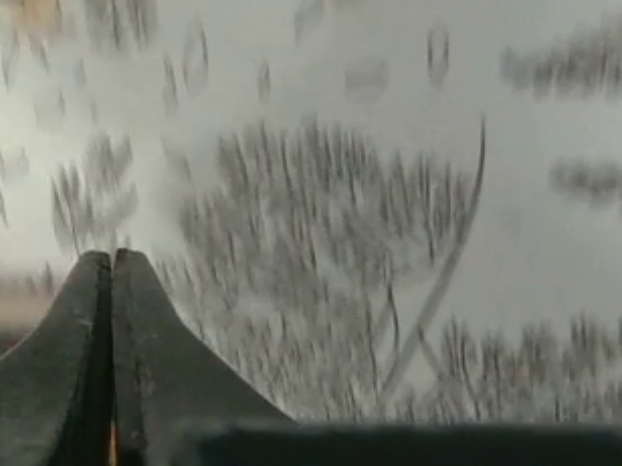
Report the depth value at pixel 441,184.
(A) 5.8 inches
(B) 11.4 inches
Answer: (A)
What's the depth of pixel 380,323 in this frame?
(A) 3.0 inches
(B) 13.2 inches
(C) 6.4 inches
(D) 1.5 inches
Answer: (C)
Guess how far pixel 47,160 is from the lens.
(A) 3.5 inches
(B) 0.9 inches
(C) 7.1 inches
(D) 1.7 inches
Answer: (C)
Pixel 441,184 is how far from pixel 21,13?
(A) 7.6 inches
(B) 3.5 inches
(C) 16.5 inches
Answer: (B)
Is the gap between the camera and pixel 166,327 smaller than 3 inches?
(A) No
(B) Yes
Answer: (A)
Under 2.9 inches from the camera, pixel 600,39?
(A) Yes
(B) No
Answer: (B)
